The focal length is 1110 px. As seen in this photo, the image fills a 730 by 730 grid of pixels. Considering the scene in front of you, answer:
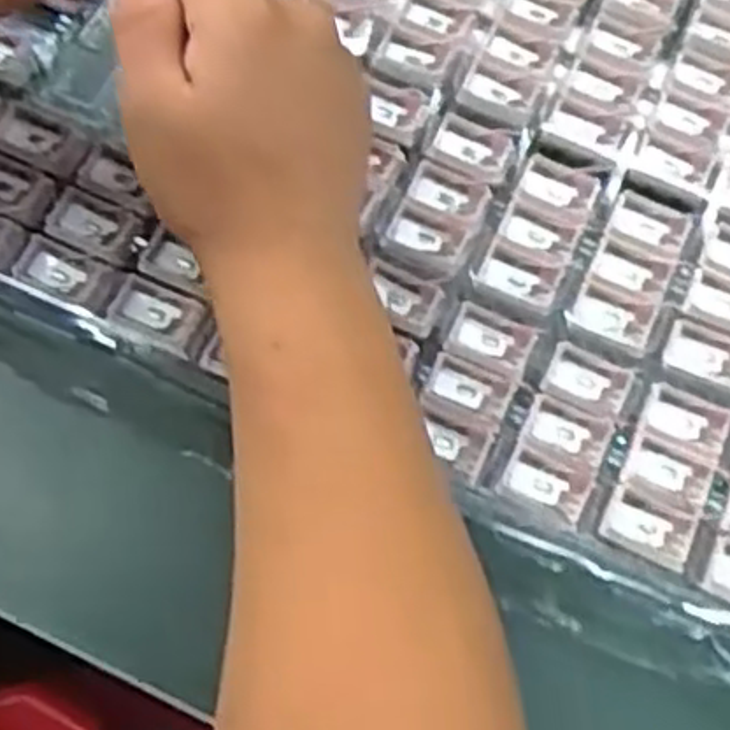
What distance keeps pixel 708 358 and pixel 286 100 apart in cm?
20.5

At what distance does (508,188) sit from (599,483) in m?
0.129

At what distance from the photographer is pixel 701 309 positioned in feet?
1.487

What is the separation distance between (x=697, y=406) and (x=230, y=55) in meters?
0.229

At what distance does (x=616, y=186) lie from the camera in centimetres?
46.6

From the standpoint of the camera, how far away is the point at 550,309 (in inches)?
17.79

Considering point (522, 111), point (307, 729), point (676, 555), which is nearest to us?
point (307, 729)

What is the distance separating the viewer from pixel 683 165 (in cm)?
47.3

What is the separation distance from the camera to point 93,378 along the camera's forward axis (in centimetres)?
44.1

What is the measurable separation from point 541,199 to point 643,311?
0.064m

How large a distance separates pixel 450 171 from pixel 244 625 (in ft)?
0.693

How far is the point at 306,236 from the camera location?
365mm

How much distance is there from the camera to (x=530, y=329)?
449 mm

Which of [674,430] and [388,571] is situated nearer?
[388,571]

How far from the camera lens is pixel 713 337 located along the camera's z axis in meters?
0.449

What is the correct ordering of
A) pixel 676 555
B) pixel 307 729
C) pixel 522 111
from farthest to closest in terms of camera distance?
pixel 522 111
pixel 676 555
pixel 307 729

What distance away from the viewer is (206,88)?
0.352 meters

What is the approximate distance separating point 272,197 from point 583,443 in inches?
6.41

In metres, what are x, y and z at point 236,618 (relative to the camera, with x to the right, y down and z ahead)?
(-0.039, 0.078, 0.361)

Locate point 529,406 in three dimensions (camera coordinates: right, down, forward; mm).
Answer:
(65, 16, 439)

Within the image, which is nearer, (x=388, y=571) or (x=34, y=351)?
(x=388, y=571)

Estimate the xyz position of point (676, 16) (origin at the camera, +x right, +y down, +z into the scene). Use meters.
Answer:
(0.146, -0.163, 0.496)
